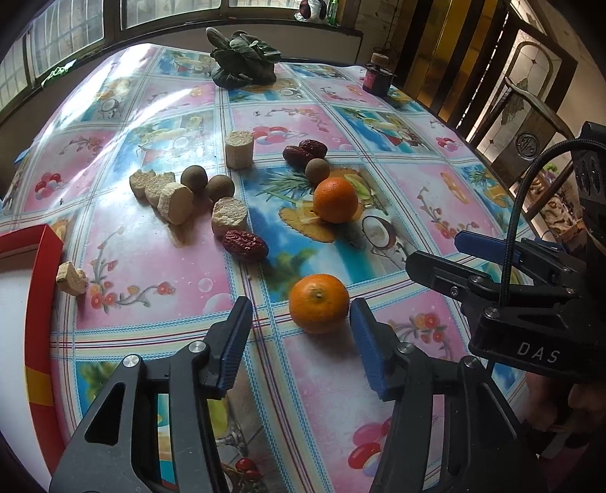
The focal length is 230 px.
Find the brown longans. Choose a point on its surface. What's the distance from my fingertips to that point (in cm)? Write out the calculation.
Where the fingertips would meet: at (299, 308), depth: about 13.1 cm
Brown longans: at (317, 171), depth: about 18.9 cm
Ahead = object depth - fingertip depth = 18.9 - 13.1 = 5.8 cm
Right of the fingertips: about 1.5 cm
Down from the fingertips: about -9.8 cm
Straight-line distance = sqrt(ahead^2 + right^2 + down^2) = sqrt(5.8^2 + 1.5^2 + (-9.8)^2) = 11.5 cm
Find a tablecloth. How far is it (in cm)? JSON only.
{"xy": [152, 243], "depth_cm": 14.7}
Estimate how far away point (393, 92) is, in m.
0.421
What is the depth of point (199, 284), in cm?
13.7
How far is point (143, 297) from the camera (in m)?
0.125
